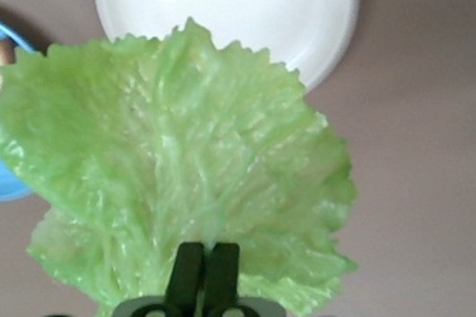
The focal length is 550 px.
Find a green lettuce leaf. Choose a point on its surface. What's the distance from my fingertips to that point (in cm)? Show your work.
Where the fingertips would meet: pixel (211, 278), depth ~ 16.4 cm
Green lettuce leaf: pixel (156, 146), depth ~ 15.8 cm
Ahead = object depth - fingertip depth = 15.8 - 16.4 = -0.6 cm
Right of the fingertips ~ -1.5 cm
Down from the fingertips ~ -4.0 cm
Straight-line distance = sqrt(ahead**2 + right**2 + down**2) = sqrt((-0.6)**2 + (-1.5)**2 + (-4.0)**2) = 4.3 cm
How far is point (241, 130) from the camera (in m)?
0.158
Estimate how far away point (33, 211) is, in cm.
57.1
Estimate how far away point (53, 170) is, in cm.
15.8
